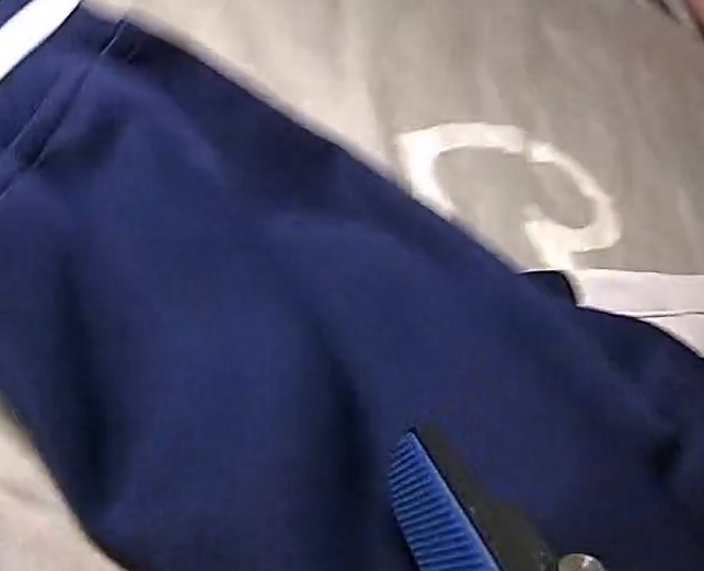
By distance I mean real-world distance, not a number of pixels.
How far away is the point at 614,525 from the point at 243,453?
0.085 metres

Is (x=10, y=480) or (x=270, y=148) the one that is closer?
(x=10, y=480)

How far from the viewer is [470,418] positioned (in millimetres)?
139

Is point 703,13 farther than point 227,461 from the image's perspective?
Yes

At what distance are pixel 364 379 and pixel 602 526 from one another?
6.4cm

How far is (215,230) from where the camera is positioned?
139 mm

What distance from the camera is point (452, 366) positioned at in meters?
0.143

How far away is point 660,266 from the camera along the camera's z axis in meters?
0.282

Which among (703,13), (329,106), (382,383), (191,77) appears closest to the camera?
(382,383)

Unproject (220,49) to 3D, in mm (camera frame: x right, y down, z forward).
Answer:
(-44, -83, 224)

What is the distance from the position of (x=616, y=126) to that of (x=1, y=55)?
30.8cm

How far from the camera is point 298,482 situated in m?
0.119

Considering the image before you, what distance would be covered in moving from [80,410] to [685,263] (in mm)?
278

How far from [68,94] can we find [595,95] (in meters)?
0.299

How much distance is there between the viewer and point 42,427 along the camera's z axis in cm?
11.7

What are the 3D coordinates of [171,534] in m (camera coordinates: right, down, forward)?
(-0.031, 0.046, 0.113)

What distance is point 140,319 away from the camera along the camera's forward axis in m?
0.123

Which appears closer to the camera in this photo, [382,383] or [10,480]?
[10,480]

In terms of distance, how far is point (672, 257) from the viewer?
291 mm

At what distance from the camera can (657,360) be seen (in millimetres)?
187

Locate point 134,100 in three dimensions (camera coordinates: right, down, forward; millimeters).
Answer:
(-49, -43, 143)

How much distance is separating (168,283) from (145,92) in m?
0.051

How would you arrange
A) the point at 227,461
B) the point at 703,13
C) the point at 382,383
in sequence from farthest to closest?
1. the point at 703,13
2. the point at 382,383
3. the point at 227,461
